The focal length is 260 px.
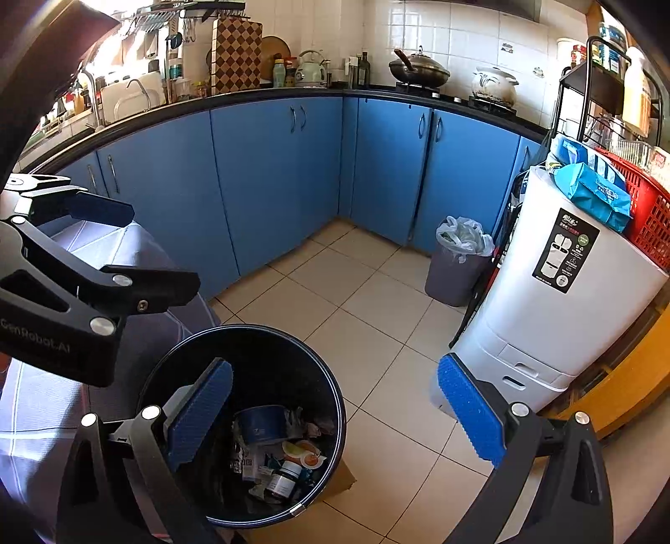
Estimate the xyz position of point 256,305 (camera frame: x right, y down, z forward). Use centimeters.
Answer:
(-31.7, 8.6, 100.8)

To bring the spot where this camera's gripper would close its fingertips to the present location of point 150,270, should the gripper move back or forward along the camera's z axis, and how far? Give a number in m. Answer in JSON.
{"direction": "back", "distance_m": 0.046}

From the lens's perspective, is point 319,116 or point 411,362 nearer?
point 411,362

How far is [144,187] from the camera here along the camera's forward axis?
552 millimetres

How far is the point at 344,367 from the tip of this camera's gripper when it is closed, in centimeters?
73.7

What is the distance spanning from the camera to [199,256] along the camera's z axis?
0.85m

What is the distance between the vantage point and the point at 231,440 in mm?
370

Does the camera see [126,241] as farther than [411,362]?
No

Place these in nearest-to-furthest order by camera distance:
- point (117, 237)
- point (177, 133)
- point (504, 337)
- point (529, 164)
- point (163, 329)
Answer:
point (163, 329) < point (117, 237) < point (504, 337) < point (177, 133) < point (529, 164)

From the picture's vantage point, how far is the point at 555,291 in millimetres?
327

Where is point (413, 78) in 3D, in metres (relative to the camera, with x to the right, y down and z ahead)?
(0.396, -1.034, 0.940)

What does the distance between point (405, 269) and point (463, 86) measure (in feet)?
3.61

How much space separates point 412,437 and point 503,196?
0.97 metres

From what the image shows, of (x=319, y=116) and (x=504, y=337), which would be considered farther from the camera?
(x=319, y=116)

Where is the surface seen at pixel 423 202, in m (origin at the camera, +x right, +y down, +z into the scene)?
(0.412, -0.382, 1.110)

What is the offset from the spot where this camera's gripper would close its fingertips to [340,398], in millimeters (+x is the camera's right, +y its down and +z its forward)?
(4, 68, 91)

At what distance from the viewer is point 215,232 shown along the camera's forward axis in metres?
0.85

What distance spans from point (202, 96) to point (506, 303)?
1.40m

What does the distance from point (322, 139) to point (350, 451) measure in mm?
1226

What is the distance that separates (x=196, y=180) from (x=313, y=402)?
738 millimetres

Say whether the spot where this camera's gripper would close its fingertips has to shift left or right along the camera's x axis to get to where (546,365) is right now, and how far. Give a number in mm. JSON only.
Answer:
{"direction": "right", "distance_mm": 464}

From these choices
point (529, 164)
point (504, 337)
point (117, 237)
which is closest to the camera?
point (117, 237)

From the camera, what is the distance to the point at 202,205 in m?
0.76

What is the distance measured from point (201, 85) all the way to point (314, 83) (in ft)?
2.02

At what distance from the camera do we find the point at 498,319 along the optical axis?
45.7 cm

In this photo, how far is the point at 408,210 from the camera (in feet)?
3.85

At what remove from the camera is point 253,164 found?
0.84 m
